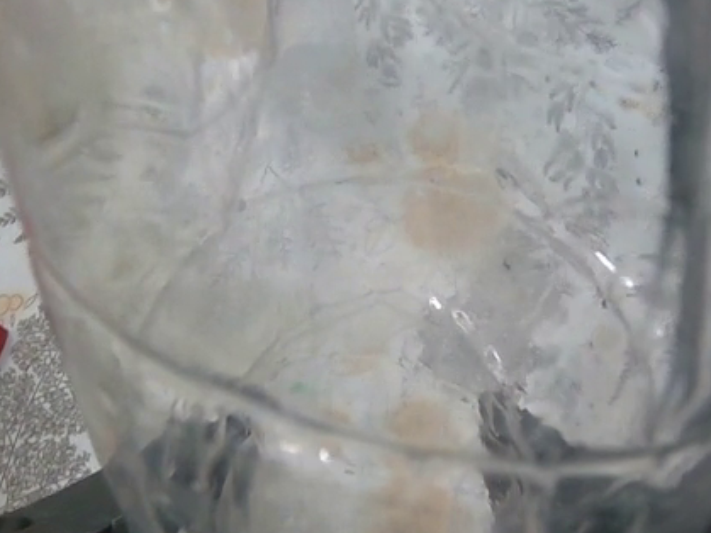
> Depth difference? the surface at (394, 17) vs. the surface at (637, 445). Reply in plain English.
Compared with the surface at (637, 445), the surface at (394, 17) is farther from the lens by 0.072m.
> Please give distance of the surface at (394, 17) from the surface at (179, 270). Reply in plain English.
Measured point to point, the surface at (394, 17) and the surface at (179, 270) are 0.148m apart.
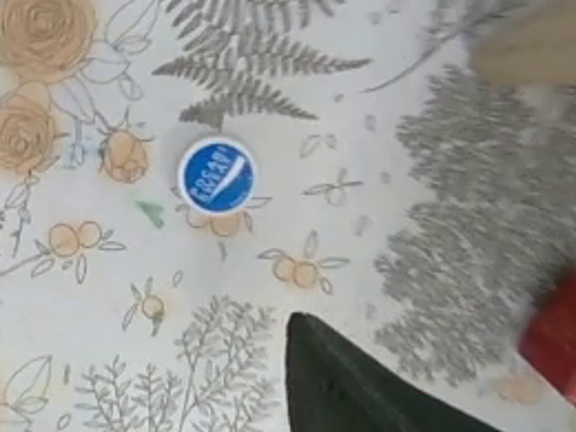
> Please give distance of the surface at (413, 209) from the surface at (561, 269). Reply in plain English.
Measured point to point, the surface at (413, 209) and the surface at (561, 269) are 0.060m apart.
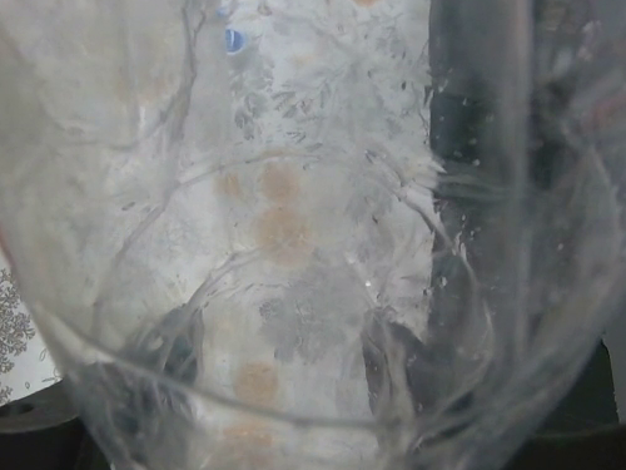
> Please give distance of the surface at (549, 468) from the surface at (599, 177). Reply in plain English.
Measured point to point, the surface at (549, 468) and the surface at (599, 177) are 0.336m apart.
